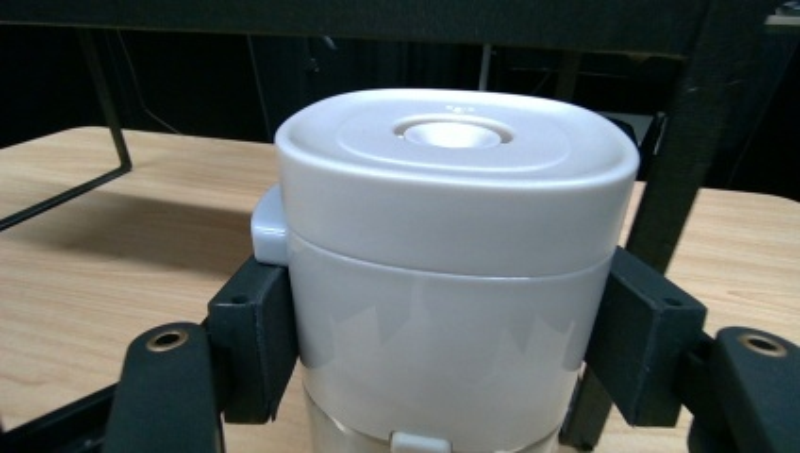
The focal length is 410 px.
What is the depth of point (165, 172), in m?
0.439
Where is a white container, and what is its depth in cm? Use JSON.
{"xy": [453, 274], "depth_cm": 6.0}
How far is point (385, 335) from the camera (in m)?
0.067
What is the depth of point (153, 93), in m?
1.285
